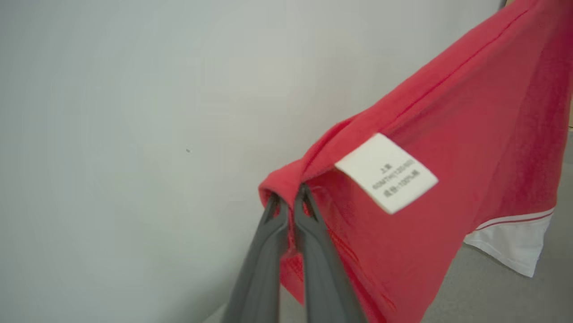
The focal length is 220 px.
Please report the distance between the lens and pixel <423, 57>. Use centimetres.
Roughly 50.0cm
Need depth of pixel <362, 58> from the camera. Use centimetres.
Roughly 43.7cm
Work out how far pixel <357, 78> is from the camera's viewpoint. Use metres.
Roughly 0.449m
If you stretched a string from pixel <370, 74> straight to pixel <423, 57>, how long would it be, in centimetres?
Roughly 15.7cm
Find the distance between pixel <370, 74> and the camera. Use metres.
Roughly 0.459m
